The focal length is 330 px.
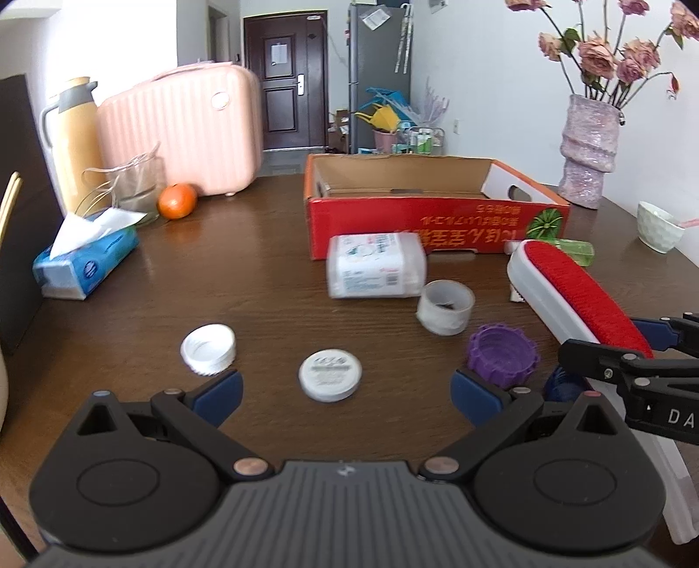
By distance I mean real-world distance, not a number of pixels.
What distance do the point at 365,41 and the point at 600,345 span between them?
3140 millimetres

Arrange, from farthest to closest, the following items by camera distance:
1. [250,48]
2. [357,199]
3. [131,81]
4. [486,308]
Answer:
[250,48], [131,81], [357,199], [486,308]

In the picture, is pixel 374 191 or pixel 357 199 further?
pixel 374 191

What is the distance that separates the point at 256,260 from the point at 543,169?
111.1 cm

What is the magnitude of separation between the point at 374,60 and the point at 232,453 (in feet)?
10.440

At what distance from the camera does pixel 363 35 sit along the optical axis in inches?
88.86

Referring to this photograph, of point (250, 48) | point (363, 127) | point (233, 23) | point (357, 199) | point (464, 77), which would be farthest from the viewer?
point (250, 48)

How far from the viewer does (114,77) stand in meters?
1.791

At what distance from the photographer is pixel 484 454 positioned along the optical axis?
6.2 cm

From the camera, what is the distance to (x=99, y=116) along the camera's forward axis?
1.276 ft

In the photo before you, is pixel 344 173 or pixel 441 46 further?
pixel 441 46

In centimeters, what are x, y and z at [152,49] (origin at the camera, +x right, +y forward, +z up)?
(-159.3, 173.7, 197.3)

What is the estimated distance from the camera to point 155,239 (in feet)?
1.357

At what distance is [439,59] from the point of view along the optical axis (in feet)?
5.850

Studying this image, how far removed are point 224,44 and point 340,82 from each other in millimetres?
1703

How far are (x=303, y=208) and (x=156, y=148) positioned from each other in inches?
11.33

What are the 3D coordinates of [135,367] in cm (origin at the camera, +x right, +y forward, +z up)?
(-17.4, 22.1, -6.2)

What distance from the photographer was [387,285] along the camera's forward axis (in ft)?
0.908

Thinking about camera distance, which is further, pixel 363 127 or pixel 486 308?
pixel 363 127

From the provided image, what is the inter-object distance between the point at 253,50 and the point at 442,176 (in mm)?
4596

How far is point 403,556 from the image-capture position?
36 millimetres

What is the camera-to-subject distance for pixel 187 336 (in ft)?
0.759

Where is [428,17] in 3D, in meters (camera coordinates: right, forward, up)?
(0.611, 1.771, 2.084)
